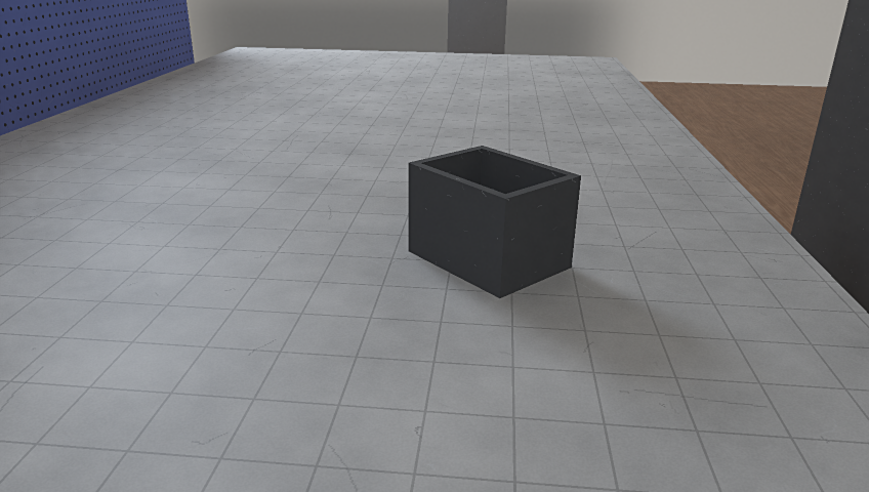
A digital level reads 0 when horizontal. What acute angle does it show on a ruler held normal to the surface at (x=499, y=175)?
0 degrees
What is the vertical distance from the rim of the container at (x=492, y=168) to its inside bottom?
1.8 in
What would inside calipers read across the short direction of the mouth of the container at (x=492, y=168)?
1.8 in
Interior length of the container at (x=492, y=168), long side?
2.4 in
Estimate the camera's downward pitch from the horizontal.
24 degrees
